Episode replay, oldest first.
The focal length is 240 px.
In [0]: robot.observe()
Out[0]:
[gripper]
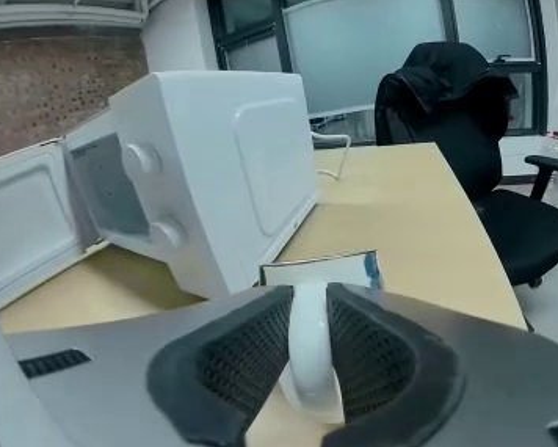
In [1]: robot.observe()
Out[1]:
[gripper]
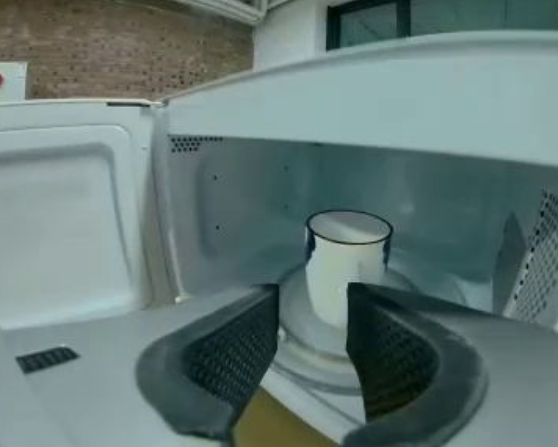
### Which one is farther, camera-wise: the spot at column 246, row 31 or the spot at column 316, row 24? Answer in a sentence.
Comparing the spot at column 246, row 31 with the spot at column 316, row 24, the object at greater depth is the spot at column 246, row 31.

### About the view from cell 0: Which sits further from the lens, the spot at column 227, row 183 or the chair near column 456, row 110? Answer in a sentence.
Comparing the chair near column 456, row 110 with the spot at column 227, row 183, the object at greater depth is the chair near column 456, row 110.

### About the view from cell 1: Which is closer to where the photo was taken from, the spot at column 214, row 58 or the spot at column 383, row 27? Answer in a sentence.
Weighing the spot at column 214, row 58 against the spot at column 383, row 27 for camera distance, the nearer is the spot at column 383, row 27.

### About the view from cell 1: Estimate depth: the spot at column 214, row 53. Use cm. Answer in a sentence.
Along the camera's viewing axis, the spot at column 214, row 53 is 240.2 centimeters out.

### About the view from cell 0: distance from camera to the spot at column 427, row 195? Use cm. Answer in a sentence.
Relative to the camera, the spot at column 427, row 195 sits at a depth of 38.4 centimeters.

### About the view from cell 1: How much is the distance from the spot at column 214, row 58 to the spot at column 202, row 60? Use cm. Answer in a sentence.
The Euclidean distance from the spot at column 214, row 58 to the spot at column 202, row 60 measures 14.6 centimeters.

